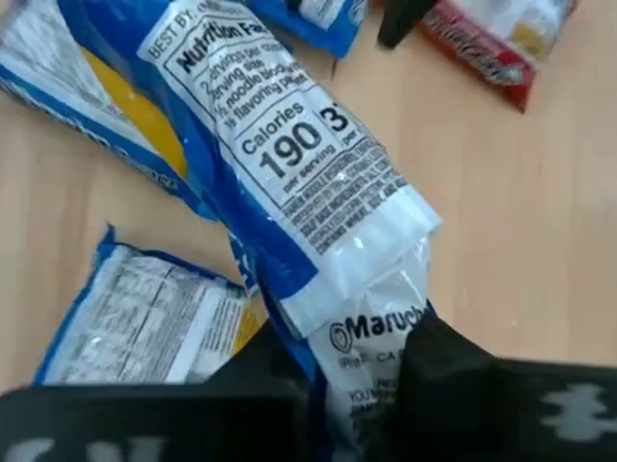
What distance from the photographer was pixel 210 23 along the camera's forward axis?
0.240 feet

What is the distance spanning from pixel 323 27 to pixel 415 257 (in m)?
0.223

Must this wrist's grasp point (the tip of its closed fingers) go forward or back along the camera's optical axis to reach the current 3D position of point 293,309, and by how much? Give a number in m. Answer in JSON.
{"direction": "back", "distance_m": 0.039}

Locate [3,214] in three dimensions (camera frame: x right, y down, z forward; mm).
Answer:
(-164, -9, 214)

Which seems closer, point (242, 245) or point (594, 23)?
point (242, 245)

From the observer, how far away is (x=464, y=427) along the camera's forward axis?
47 millimetres

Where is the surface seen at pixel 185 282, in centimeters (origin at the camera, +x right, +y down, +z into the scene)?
(-6.1, 2.6, 20.5)

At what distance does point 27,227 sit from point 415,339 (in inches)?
8.82

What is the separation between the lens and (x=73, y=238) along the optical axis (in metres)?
0.223

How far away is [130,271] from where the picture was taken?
7.85 inches

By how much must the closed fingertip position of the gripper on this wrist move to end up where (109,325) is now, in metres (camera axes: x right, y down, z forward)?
(-0.097, 0.025, 0.077)

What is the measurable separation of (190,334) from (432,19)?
245 millimetres

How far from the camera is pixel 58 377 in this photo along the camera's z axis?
0.170m

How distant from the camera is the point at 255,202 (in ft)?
0.233

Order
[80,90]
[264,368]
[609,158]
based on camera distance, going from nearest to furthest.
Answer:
1. [264,368]
2. [80,90]
3. [609,158]

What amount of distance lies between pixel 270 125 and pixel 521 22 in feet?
0.920

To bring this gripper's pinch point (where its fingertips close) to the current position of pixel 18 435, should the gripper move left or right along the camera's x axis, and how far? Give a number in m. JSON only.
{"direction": "left", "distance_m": 0.031}

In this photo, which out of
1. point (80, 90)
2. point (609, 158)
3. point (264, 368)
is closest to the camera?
point (264, 368)

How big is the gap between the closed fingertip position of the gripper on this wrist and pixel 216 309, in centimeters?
11.1

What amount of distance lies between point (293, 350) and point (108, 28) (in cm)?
6.7

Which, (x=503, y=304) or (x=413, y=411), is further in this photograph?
(x=503, y=304)

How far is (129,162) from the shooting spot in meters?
0.235

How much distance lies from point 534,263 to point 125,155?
0.278 m

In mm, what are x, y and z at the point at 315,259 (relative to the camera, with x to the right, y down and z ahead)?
(1, 5, 69)

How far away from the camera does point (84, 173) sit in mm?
227

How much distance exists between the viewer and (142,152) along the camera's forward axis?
206 mm

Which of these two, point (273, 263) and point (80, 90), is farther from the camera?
point (80, 90)
